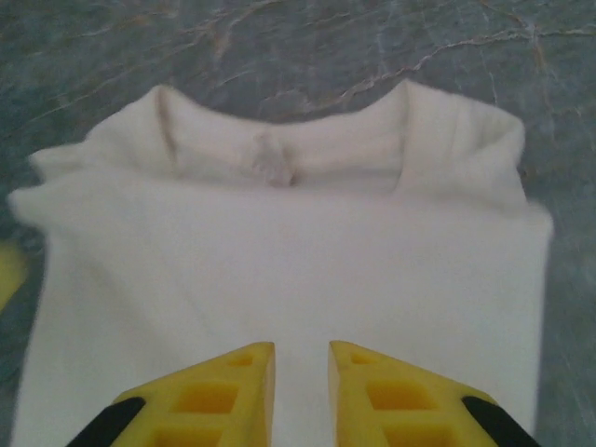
fingertips to the cream t-shirt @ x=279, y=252 along approach axis (cm) = 8.6
the cream t-shirt sideways correction (cm; positive means right) = -1.1
